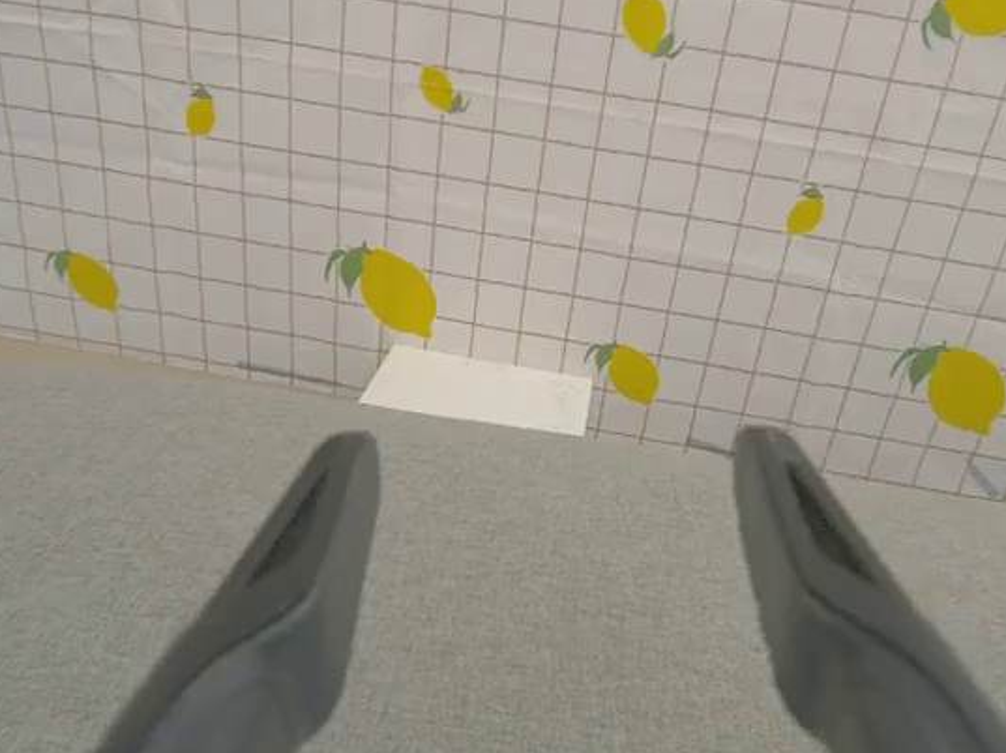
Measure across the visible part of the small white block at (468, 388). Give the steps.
True span ≈ 21.6 cm
Edge pixels: (375, 373), (588, 408)
Span in the image = sqrt((588 - 375)^2 + (408 - 373)^2) = 216 px
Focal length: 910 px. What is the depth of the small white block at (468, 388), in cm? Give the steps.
Distance = focal length * true span / span in the image = 910 * 21.6 / 216 = 91.0 cm
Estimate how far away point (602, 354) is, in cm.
94.0
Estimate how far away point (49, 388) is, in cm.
44.0
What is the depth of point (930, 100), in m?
0.79
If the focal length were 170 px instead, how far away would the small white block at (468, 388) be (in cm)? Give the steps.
Distance = focal length * true span / span in the image = 170 * 21.6 / 216 = 17.0 cm
